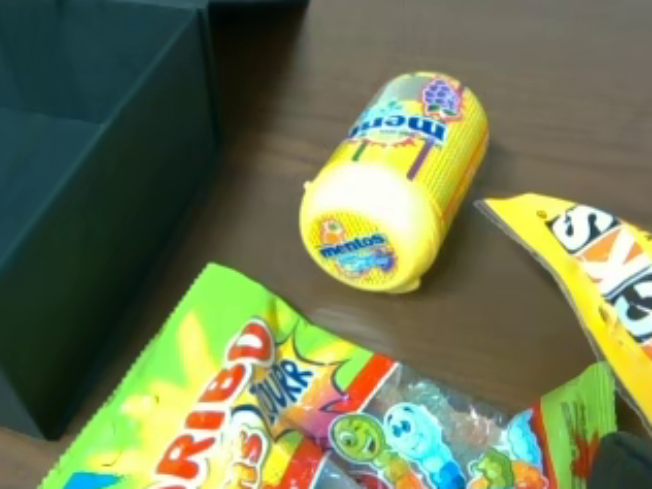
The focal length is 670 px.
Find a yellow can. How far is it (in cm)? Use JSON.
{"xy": [388, 188], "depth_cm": 25.0}
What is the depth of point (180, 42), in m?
0.287
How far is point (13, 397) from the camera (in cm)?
22.2
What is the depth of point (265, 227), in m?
0.313
